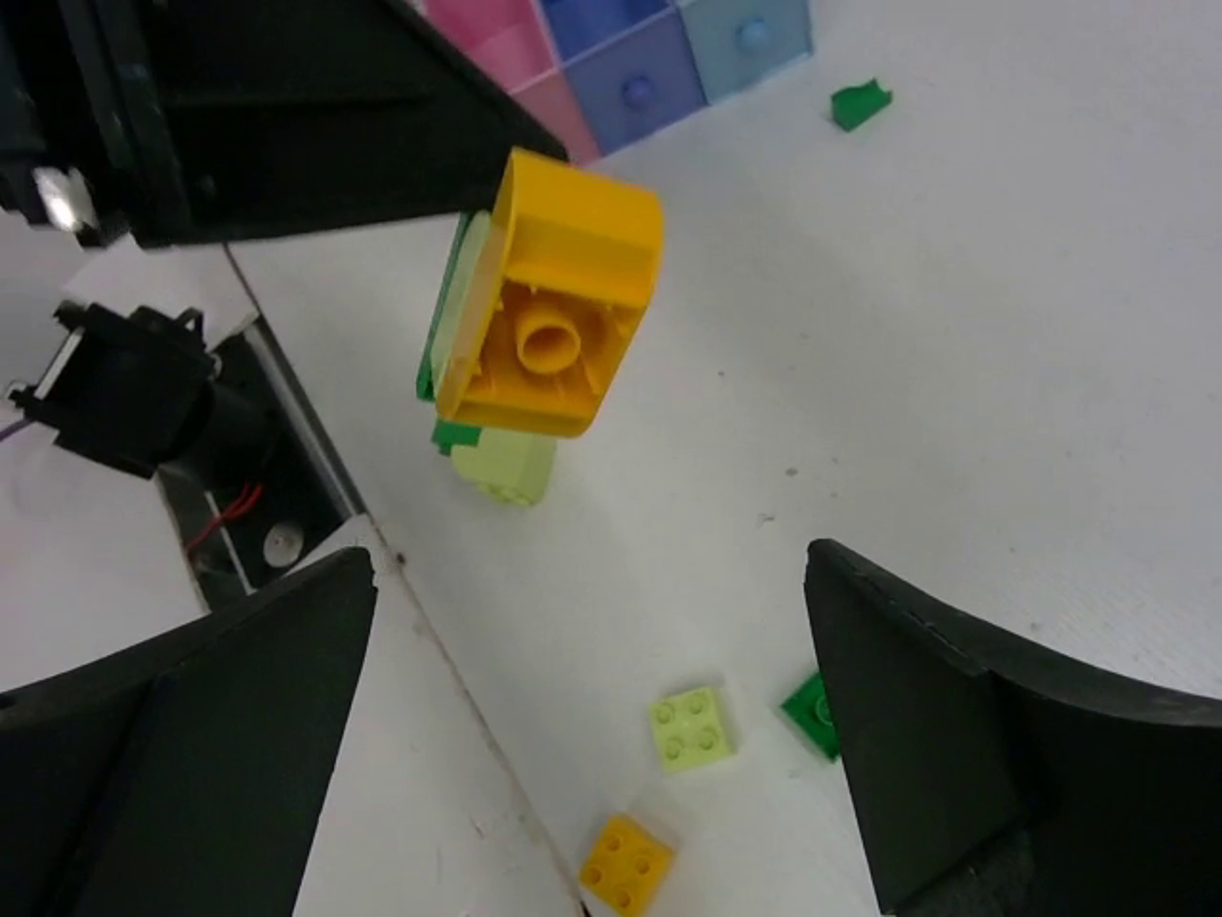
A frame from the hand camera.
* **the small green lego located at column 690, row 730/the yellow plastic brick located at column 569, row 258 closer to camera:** The yellow plastic brick
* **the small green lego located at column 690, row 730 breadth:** 0.032 m
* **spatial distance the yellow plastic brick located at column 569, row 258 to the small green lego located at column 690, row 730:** 0.255 m
